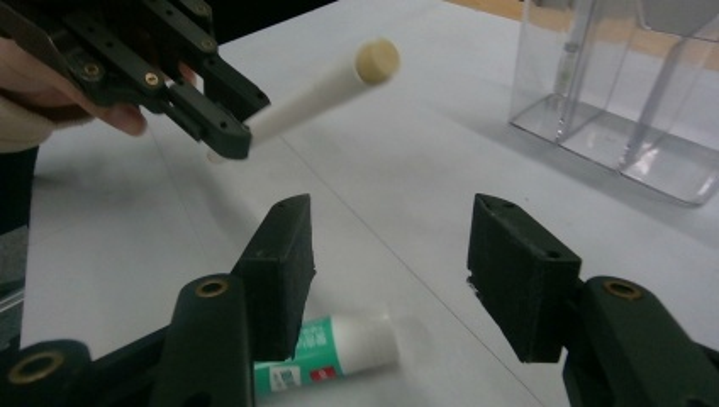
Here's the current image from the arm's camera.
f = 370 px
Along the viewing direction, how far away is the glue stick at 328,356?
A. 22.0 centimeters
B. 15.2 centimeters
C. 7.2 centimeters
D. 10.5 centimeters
B.
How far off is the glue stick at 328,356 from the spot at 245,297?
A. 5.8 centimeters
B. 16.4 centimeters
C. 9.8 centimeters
C.
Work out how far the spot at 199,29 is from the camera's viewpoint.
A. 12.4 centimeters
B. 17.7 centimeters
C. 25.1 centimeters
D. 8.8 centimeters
B.
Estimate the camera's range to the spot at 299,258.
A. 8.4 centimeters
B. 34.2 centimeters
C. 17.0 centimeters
A.
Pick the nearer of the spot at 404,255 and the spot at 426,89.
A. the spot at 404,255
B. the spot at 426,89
A.
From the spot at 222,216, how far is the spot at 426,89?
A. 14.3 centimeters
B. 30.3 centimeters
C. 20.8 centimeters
C.
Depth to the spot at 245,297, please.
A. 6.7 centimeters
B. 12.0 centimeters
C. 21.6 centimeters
A.
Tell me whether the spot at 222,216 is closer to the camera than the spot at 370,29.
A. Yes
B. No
A.
